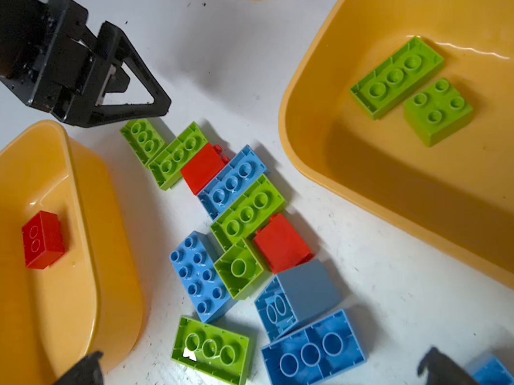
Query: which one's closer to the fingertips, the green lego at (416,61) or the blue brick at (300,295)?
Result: blue brick
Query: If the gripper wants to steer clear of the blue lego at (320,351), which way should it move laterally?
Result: left
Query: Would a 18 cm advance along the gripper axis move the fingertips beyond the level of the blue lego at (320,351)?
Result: yes
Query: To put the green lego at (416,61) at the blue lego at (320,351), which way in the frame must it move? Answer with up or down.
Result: down
